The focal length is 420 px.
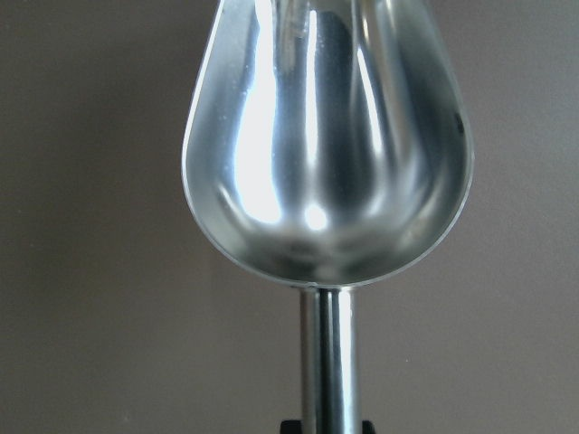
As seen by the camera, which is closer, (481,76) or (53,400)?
(481,76)

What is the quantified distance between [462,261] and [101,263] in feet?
0.691

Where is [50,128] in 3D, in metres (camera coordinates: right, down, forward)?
(-0.135, -0.049, 0.234)

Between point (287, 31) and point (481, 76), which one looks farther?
point (481, 76)

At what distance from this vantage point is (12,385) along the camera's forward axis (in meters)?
0.251

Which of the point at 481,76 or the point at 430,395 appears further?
the point at 430,395

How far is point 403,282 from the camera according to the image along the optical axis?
0.806 feet

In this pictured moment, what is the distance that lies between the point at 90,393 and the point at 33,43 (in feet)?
0.671

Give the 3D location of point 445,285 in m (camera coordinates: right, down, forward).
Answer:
(0.091, 0.041, 0.246)

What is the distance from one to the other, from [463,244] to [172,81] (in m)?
0.190

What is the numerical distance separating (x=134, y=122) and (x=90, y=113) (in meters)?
0.025

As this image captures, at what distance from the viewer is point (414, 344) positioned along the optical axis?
0.822 ft

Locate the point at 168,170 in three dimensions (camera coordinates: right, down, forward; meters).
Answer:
(-0.069, -0.026, 0.237)

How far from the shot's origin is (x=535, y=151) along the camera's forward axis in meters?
0.237

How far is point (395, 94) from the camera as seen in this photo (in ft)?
0.480

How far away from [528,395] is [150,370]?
0.230 metres

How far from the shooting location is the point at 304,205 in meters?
0.135

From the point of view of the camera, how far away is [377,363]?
252 millimetres

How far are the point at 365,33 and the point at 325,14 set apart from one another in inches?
0.60

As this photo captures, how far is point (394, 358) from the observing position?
0.825 feet

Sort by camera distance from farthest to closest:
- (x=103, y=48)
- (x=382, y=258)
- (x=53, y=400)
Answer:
(x=53, y=400), (x=103, y=48), (x=382, y=258)

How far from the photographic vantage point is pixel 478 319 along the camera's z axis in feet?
0.817

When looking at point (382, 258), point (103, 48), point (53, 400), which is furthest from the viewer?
point (53, 400)
